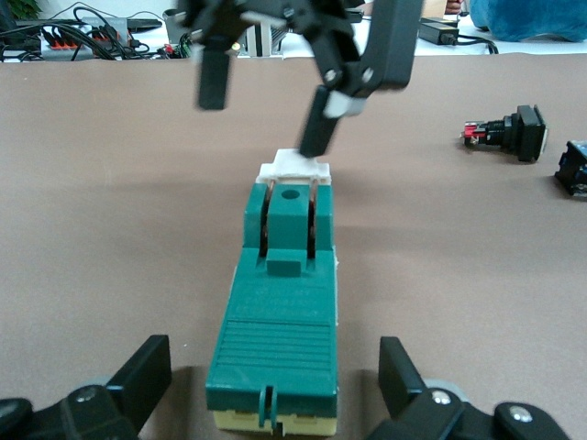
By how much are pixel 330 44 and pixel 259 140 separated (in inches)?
6.62

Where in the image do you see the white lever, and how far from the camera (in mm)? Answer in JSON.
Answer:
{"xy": [295, 167], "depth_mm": 195}

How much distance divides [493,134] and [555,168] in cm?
5.6

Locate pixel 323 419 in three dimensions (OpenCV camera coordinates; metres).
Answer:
(0.009, 0.066, 0.119)

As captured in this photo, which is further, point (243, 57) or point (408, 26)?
point (243, 57)

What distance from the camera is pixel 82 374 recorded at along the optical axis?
15.2cm

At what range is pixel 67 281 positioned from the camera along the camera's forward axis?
0.197m

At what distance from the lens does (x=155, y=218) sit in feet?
0.802

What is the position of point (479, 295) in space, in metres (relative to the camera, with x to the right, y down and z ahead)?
(0.096, 0.037, 0.185)

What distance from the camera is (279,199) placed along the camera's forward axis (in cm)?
17.2

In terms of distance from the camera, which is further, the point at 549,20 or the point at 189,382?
the point at 549,20

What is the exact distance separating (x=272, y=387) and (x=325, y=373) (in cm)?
1.8

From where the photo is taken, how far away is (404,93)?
45.7 cm

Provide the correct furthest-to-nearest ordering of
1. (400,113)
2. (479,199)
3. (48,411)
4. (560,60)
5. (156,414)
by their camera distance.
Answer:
(560,60) > (400,113) > (479,199) > (156,414) > (48,411)

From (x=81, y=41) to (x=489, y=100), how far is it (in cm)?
70.2

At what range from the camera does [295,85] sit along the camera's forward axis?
494mm

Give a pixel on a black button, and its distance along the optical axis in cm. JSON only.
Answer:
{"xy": [509, 133], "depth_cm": 30.7}

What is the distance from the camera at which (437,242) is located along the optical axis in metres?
0.219

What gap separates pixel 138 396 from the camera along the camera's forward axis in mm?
122
